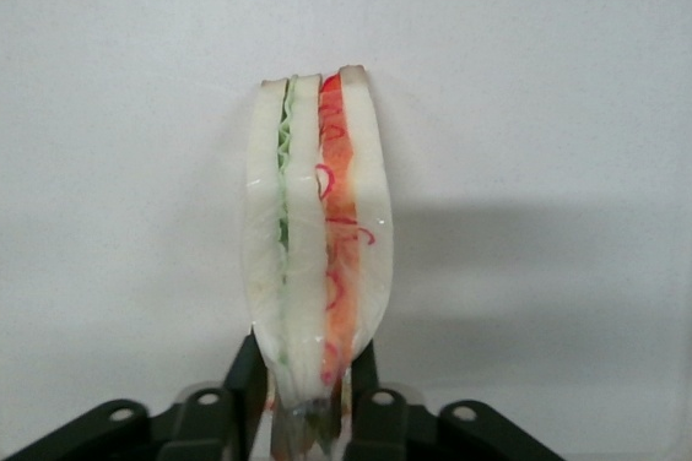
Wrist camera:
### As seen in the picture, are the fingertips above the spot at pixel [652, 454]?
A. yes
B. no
A

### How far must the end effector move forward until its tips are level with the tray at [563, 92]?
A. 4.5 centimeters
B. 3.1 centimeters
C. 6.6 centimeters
C

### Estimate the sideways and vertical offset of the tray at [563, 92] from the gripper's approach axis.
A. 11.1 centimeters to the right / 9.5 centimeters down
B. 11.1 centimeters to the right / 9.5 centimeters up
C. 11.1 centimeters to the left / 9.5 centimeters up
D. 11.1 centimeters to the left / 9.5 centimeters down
B

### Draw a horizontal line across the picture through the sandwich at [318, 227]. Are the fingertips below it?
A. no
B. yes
B

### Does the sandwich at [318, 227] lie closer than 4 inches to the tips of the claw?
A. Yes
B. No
A

